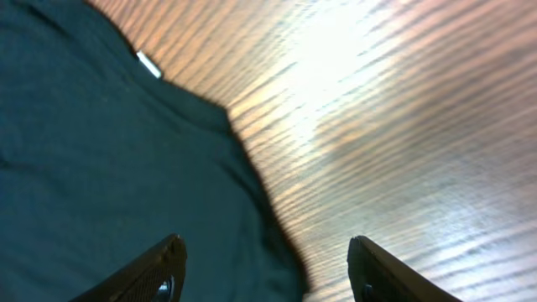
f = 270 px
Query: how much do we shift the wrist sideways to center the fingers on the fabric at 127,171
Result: For the fabric at 127,171: 14.1 cm to the left.
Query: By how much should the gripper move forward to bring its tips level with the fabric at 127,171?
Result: 16.7 cm forward.
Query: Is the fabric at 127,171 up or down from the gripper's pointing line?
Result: In the gripper's own frame, pointing straight at the fabric at 127,171 requires the gripper to move down.
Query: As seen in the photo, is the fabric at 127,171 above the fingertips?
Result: Yes.
